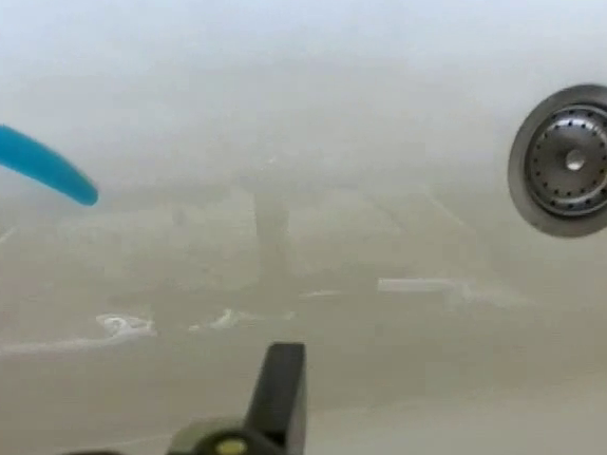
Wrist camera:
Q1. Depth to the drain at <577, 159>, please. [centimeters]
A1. Roughly 56.8 cm

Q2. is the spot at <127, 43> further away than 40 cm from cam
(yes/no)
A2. Yes

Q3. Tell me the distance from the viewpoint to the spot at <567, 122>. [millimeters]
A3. Roughly 557 mm

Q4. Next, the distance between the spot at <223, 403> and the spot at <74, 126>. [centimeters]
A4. Roughly 21.7 cm

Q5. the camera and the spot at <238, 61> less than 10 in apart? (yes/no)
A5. No

